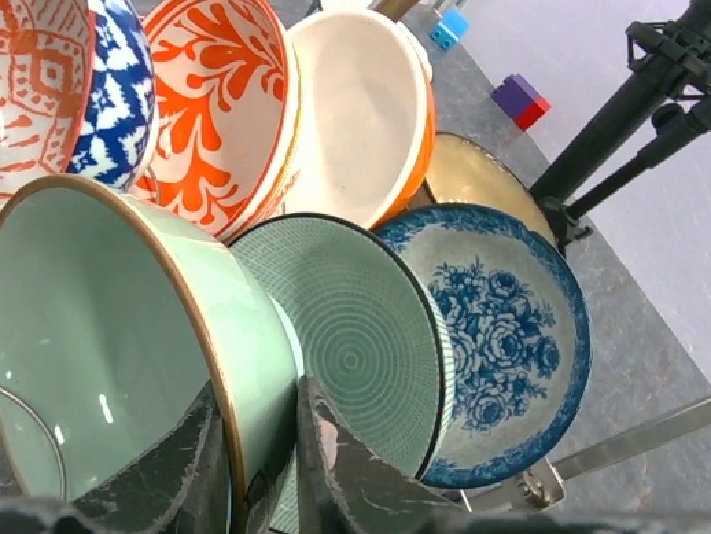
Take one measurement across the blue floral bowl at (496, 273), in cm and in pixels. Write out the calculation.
Actual size ≈ 11.2 cm
Edge pixels: (467, 205), (520, 470)
Size in pixels = √((520 − 467)² + (470 − 205)²) = 270 px
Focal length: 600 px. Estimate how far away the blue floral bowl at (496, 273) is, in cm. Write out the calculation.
Distance = focal length × actual size ÷ size in pixels = 600 × 11.2 ÷ 270 = 24.9 cm
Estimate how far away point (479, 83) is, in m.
0.712
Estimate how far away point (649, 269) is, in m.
0.654
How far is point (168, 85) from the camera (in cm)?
26.4
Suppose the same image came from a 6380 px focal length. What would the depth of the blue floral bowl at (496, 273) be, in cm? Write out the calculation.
Distance = focal length × actual size ÷ size in pixels = 6380 × 11.2 ÷ 270 = 264.7 cm
